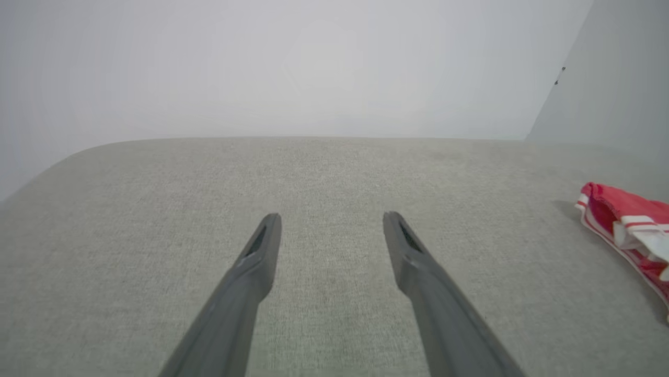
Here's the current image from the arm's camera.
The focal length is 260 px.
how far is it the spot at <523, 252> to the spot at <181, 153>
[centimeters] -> 37.5 cm
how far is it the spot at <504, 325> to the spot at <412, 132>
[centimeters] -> 51.3 cm
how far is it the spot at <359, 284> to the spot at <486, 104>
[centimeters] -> 61.4 cm
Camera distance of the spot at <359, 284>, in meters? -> 0.180 m
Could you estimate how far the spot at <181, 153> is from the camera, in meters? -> 0.319 m
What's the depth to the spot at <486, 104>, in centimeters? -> 61.1 cm
